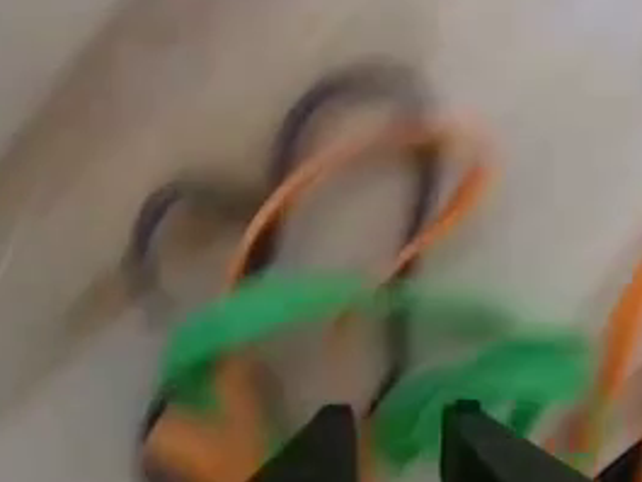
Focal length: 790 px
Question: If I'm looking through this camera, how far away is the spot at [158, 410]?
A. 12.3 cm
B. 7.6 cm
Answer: A.

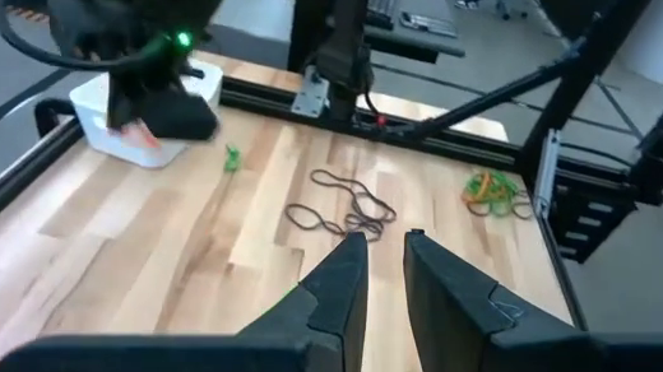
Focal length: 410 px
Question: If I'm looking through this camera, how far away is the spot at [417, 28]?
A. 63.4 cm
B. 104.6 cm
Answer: B.

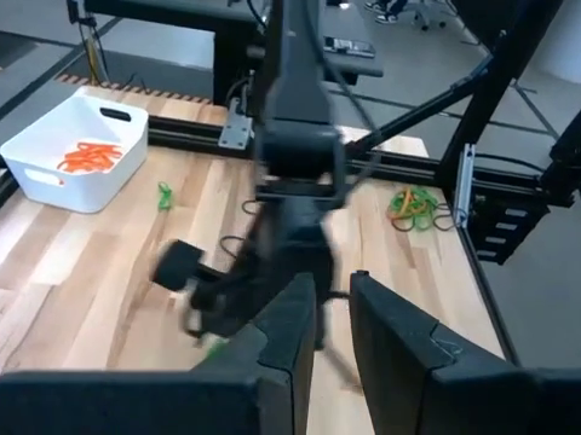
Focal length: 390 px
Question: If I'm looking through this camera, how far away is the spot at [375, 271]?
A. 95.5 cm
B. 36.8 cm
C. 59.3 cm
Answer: C.

